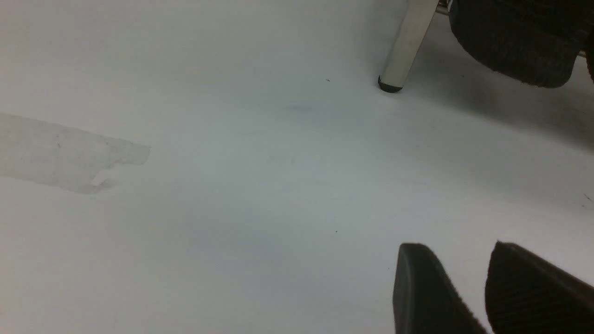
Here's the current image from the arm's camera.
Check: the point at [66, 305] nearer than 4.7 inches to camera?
no
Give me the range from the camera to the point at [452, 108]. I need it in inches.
around 15.0 inches
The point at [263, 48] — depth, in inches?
around 15.1 inches
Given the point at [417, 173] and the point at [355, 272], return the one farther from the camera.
the point at [417, 173]
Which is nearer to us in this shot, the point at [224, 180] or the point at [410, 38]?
the point at [224, 180]
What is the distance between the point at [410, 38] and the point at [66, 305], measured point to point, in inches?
around 11.5 inches
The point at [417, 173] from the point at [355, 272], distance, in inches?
around 4.1 inches
